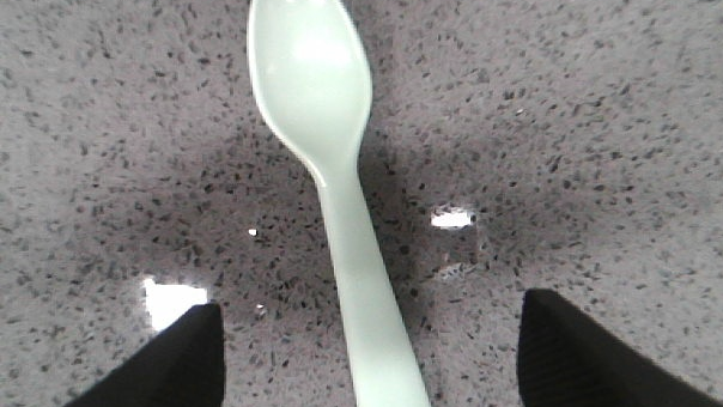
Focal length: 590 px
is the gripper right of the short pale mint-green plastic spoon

Yes

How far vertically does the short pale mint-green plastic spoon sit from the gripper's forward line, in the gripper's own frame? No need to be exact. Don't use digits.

Four centimetres up

